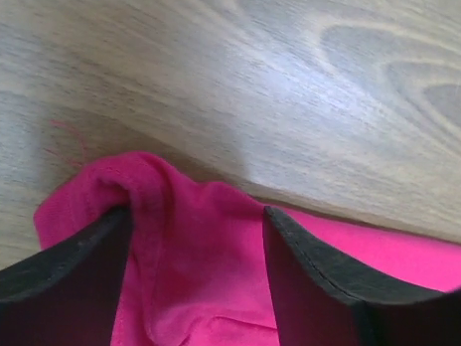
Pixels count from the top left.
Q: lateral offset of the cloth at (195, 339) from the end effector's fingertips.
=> Estimate: 1mm to the left.
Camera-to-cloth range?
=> 175mm.
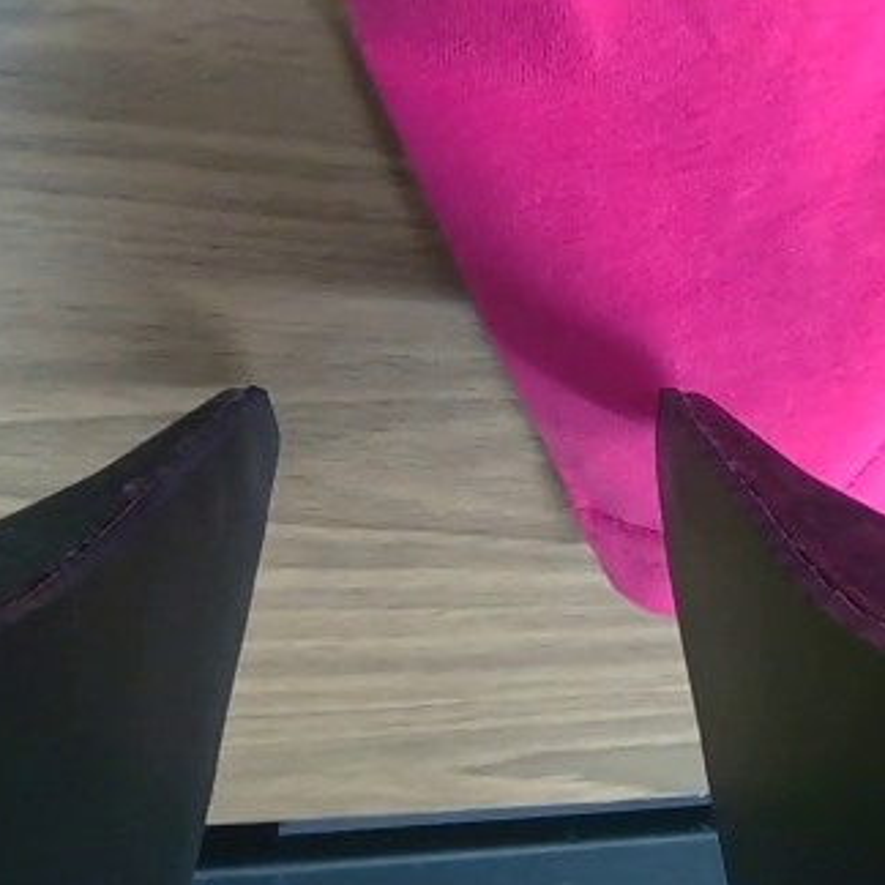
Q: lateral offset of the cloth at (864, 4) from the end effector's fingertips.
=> Estimate: 52mm to the right.
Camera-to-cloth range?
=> 136mm.
